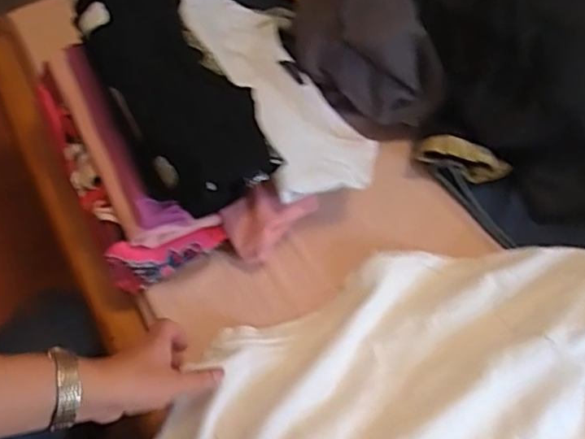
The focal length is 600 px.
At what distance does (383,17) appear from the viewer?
76.0 centimetres

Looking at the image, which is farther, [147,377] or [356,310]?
[356,310]

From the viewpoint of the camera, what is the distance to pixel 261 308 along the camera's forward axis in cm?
71.7

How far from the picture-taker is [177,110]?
639mm

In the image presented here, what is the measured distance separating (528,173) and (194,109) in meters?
0.437

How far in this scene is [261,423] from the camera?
1.981ft

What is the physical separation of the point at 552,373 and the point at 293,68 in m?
0.463

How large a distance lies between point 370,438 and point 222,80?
16.28 inches

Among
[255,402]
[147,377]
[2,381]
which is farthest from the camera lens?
[255,402]

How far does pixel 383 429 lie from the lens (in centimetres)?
61.7

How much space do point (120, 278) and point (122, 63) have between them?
0.829 ft

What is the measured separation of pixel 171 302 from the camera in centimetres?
69.7

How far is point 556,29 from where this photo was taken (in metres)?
0.732

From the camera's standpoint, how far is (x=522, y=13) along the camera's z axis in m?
0.731

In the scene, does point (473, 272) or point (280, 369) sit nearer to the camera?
point (280, 369)

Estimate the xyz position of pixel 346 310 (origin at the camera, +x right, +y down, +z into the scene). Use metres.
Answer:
(0.056, 0.102, 0.684)

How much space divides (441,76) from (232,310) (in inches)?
15.56

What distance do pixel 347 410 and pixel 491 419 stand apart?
0.142 metres

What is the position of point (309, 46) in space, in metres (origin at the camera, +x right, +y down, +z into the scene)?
(0.018, -0.237, 0.826)

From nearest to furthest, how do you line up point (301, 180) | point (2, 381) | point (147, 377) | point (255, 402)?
point (2, 381) → point (147, 377) → point (255, 402) → point (301, 180)

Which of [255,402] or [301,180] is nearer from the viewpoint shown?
[255,402]

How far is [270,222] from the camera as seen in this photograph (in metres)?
0.689

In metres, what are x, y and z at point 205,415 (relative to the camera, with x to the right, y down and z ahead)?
(-0.094, 0.204, 0.615)
